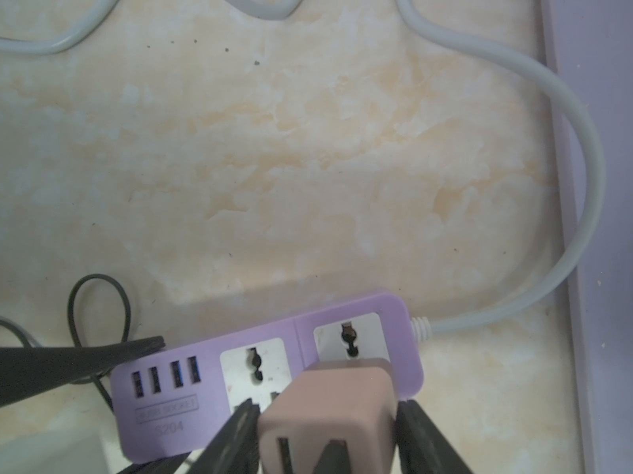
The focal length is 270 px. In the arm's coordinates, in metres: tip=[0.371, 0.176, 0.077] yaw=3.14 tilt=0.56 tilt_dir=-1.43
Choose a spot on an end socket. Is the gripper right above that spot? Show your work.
End socket: pixel (349, 336)
Where the gripper would land: (330, 395)
Error right in the picture ≈ 0.007 m
Error up in the picture ≈ 0.013 m
Picture right, in the arm's axes = (cos(yaw), sin(yaw)) = (cos(3.14), sin(3.14)) = (-1.000, 0.002)
Picture up, in the arm's axes = (-sin(yaw), cos(yaw)) = (-0.002, -1.000)
Move = error right * picture right + error up * picture up = 0.007 * (-1.000, 0.002) + 0.013 * (-0.002, -1.000) = (-0.007, -0.013) m
Goal = tip + move = (0.371, 0.176) + (-0.007, -0.013) = (0.364, 0.163) m
Length of the move = sqrt((-0.007)^2 + (-0.013)^2) = 0.015 m
Lined up (within 0.02 m)? 0.015 < 0.02, so yes
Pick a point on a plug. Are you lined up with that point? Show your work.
Plug: pixel (335, 390)
Where the gripper would land: (330, 395)
Error right in the picture ≈ 0.002 m
Error up in the picture ≈ 0.005 m
Picture right, in the arm's axes = (cos(yaw), sin(yaw)) = (cos(3.14), sin(3.14)) = (-1.000, 0.002)
Picture up, in the arm's axes = (-sin(yaw), cos(yaw)) = (-0.002, -1.000)
Move = error right * picture right + error up * picture up = 0.002 * (-1.000, 0.002) + 0.005 * (-0.002, -1.000) = (-0.002, -0.005) m
Goal = tip + move = (0.371, 0.176) + (-0.002, -0.005) = (0.369, 0.171) m
Length of the move = sqrt((-0.002)^2 + (-0.005)^2) = 0.005 m
Lined up (within 0.02 m)? 0.005 < 0.02, so yes
